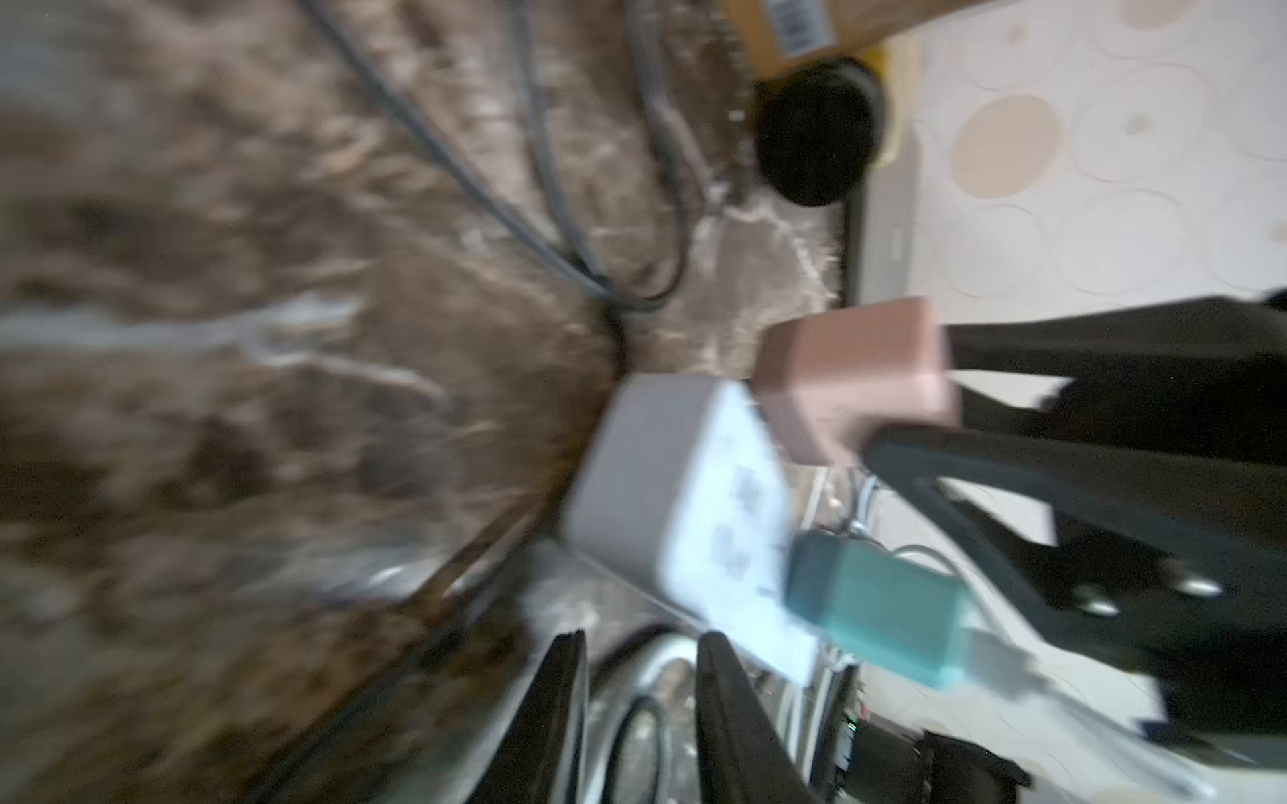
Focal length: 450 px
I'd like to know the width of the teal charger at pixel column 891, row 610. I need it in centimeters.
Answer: 2.9 centimeters
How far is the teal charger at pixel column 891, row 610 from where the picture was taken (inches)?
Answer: 4.9 inches
